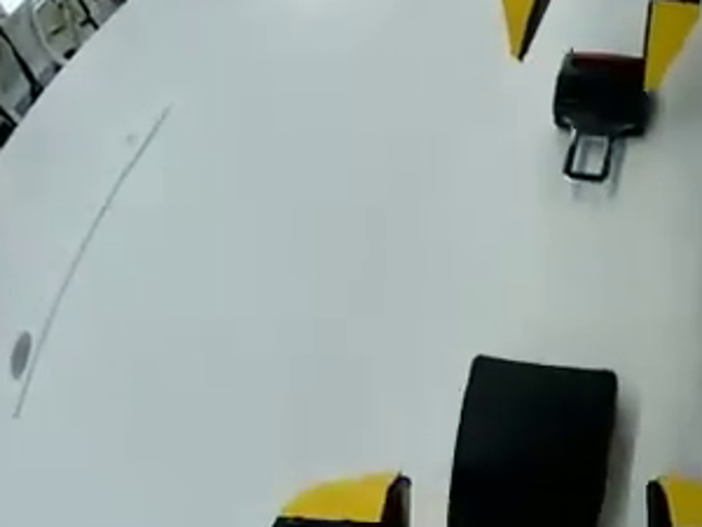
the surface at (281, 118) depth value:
33.8 centimetres
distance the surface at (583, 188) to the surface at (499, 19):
17.2 centimetres
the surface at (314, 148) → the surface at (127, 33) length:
59.1 centimetres
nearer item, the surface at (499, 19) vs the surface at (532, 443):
the surface at (532, 443)
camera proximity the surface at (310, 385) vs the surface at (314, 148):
the surface at (310, 385)
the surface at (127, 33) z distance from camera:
68.4 centimetres
